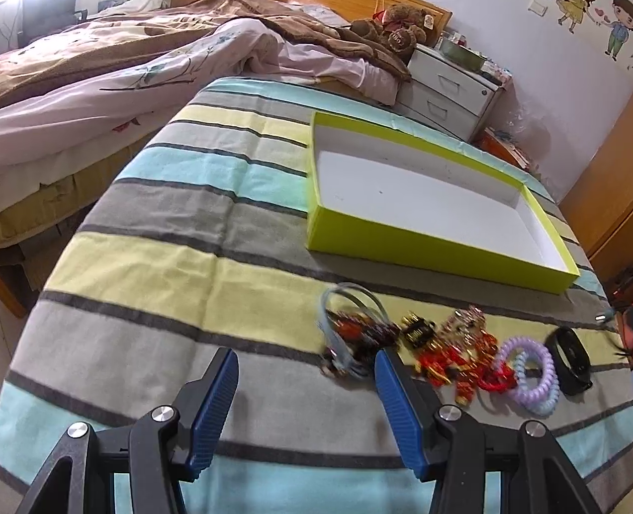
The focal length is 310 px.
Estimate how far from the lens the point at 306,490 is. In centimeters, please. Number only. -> 10.3
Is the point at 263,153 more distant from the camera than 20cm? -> yes
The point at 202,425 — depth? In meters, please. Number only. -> 0.070
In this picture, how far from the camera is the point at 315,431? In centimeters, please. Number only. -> 12.3
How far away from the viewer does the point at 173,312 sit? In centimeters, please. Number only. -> 13.8
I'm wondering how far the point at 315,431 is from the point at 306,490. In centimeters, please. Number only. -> 2.9
